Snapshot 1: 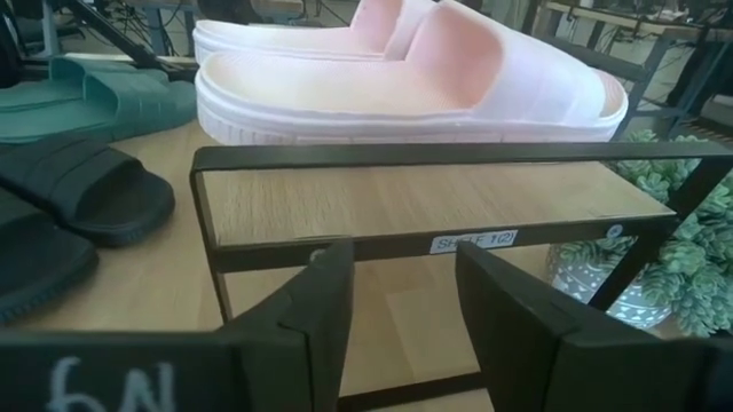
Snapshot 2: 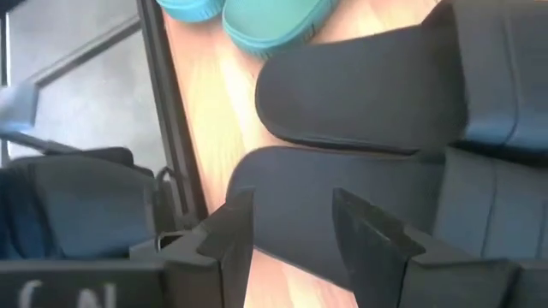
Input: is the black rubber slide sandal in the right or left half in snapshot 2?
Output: Right
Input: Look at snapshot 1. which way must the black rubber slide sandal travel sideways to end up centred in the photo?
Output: Right
